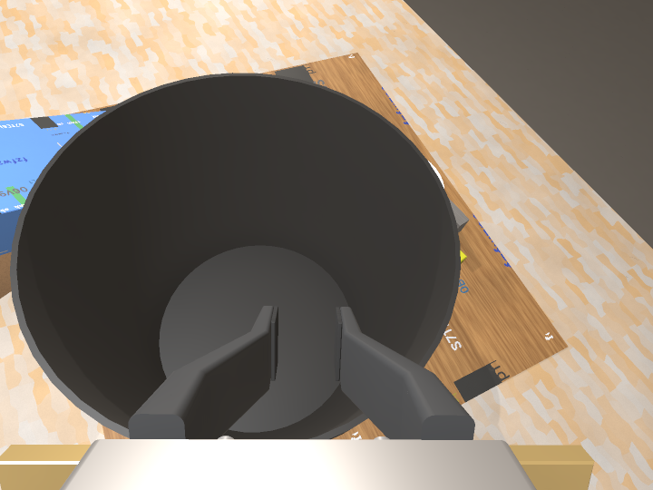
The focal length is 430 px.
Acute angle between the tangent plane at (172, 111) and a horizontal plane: 89°
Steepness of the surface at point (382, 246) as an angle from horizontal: 83°
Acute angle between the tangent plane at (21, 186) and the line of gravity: 63°
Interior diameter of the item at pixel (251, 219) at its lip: 21.3 cm
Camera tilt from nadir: 30°
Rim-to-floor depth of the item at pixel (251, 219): 17.7 cm
